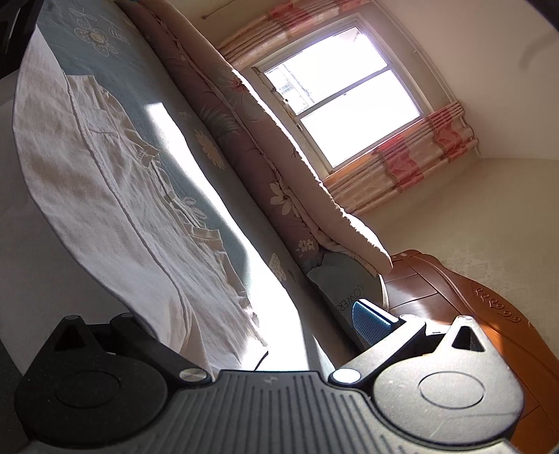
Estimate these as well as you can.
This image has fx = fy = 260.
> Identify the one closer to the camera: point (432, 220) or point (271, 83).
point (432, 220)
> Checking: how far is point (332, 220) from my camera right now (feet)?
3.0
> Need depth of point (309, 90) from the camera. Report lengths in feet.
7.6
